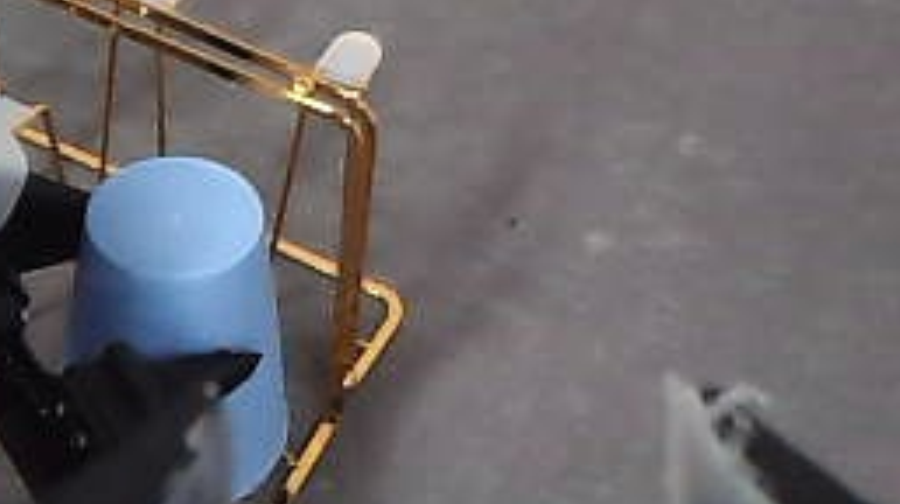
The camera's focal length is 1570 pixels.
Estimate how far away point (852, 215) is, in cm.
74.6
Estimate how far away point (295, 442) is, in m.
0.615
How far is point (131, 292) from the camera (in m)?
0.483
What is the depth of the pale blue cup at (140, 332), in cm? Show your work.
True size: about 6.7 cm
Opposite edges: (67, 338), (276, 322)
Size in pixels = sqrt((276 - 67)^2 + (338 - 322)^2) = 210 px
Depth = focal length * true size / size in pixels = 1570 * 6.7 / 210 = 50.1 cm
